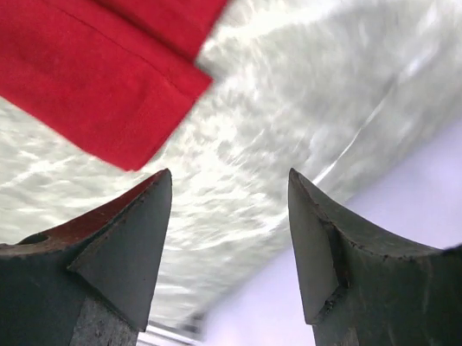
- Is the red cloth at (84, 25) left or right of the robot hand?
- left
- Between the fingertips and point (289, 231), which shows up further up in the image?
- the fingertips
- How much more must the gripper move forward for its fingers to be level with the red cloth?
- 9.9cm
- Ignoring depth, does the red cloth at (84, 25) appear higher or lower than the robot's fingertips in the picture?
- higher
